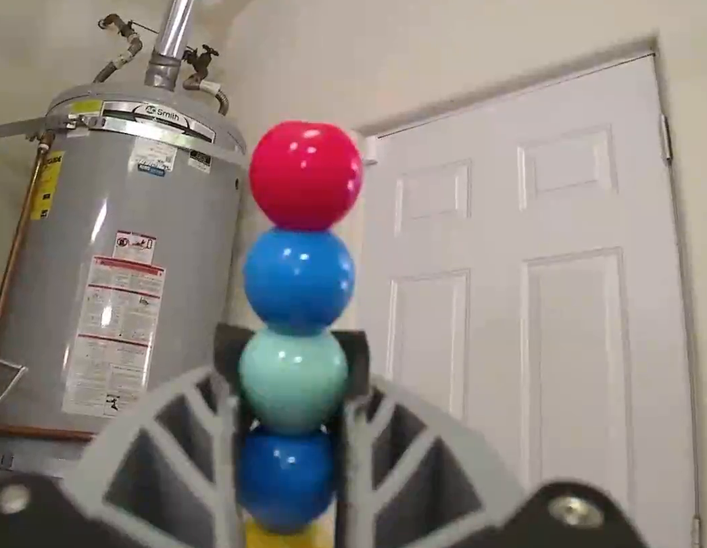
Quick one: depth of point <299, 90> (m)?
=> 2.15 metres
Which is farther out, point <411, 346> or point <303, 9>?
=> point <303, 9>
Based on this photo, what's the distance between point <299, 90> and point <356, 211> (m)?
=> 0.57 metres
